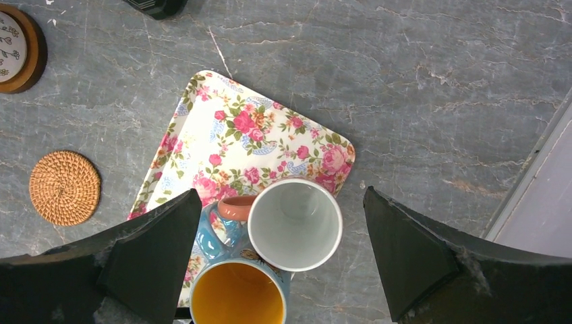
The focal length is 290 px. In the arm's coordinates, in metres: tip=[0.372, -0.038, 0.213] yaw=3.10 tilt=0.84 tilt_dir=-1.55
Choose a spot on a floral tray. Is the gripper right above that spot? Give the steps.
Floral tray: pixel (239, 142)
Spot straight below the gripper: (291, 176)
Offset right in the picture ≈ -0.068 m
Offset up in the picture ≈ 0.031 m
Picture right, in the arm's axes = (cos(yaw), sin(yaw)) = (cos(3.10), sin(3.10)) = (-0.999, 0.042)
Picture up, in the arm's axes = (-sin(yaw), cos(yaw)) = (-0.042, -0.999)
Move = offset right × picture right + offset up × picture up = -0.068 × (-0.999, 0.042) + 0.031 × (-0.042, -0.999) = (0.067, -0.034) m
New position = tip + move = (0.372, -0.038) + (0.067, -0.034) = (0.439, -0.072) m
Distance to move = √(0.067² + (-0.034)²) = 0.075 m
Lined up (within 0.02 m)? 0.075 ≥ 0.02, so no
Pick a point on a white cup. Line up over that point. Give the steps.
White cup: pixel (295, 215)
Spot straight below the gripper: (291, 176)
Offset right in the picture ≈ -0.001 m
Offset up in the picture ≈ -0.055 m
Picture right, in the arm's axes = (cos(yaw), sin(yaw)) = (cos(3.10), sin(3.10)) = (-0.999, 0.042)
Picture up, in the arm's axes = (-sin(yaw), cos(yaw)) = (-0.042, -0.999)
Move = offset right × picture right + offset up × picture up = -0.001 × (-0.999, 0.042) + (-0.055) × (-0.042, -0.999) = (0.003, 0.055) m
New position = tip + move = (0.372, -0.038) + (0.003, 0.055) = (0.375, 0.017) m
Distance to move = √(0.003² + 0.055²) = 0.055 m
Lined up before moving (within 0.02 m)? 0.055 ≥ 0.02, so no
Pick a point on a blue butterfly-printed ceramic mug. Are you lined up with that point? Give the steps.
Blue butterfly-printed ceramic mug: pixel (241, 287)
Spot straight below the gripper: (291, 176)
Offset right in the picture ≈ -0.061 m
Offset up in the picture ≈ -0.135 m
Picture right, in the arm's axes = (cos(yaw), sin(yaw)) = (cos(3.10), sin(3.10)) = (-0.999, 0.042)
Picture up, in the arm's axes = (-sin(yaw), cos(yaw)) = (-0.042, -0.999)
Move = offset right × picture right + offset up × picture up = -0.061 × (-0.999, 0.042) + (-0.135) × (-0.042, -0.999) = (0.067, 0.132) m
New position = tip + move = (0.372, -0.038) + (0.067, 0.132) = (0.439, 0.094) m
Distance to move = √(0.067² + 0.132²) = 0.148 m
Lined up (within 0.02 m)? 0.148 ≥ 0.02, so no
